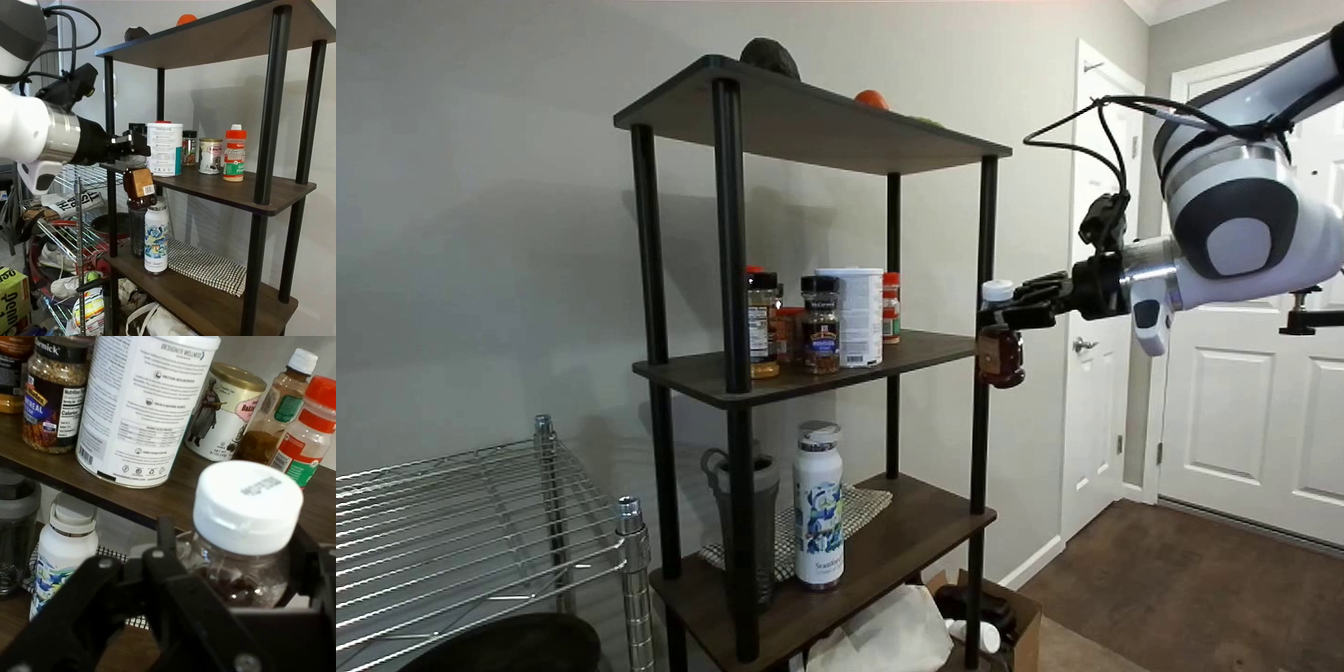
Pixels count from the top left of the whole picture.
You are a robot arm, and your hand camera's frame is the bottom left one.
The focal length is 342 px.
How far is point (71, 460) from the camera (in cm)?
33.1
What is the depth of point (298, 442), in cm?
36.9
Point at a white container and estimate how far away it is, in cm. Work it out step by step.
Location: (147, 406)
Edges: (86, 393), (190, 415)
Apparent size = √((190 - 86)² + (415 - 393)²) = 106 px
Actual size ≈ 9.3 cm
Depth = focal length · actual size / apparent size = 342 · 9.3 / 106 = 30.0 cm
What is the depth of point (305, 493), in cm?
43.8
